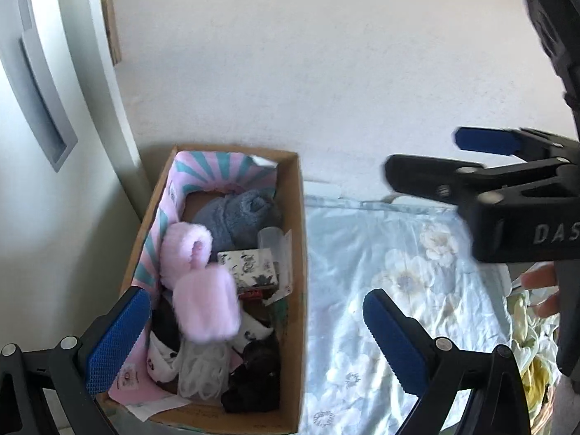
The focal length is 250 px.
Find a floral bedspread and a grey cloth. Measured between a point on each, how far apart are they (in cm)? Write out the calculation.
Floral bedspread: at (412, 252), depth: about 38.0 cm
Grey cloth: at (233, 219), depth: about 30.2 cm
Offset across the image: about 30.3 cm
Depth offset = 38.0 - 30.2 = 7.8 cm
Distance = sqrt(offset across the image^2 + depth offset^2) = sqrt(30.3^2 + 7.8^2) = 31.3 cm
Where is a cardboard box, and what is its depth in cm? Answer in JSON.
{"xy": [206, 418], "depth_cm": 19.0}
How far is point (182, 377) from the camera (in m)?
0.235
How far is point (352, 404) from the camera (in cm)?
26.0
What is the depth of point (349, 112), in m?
0.286
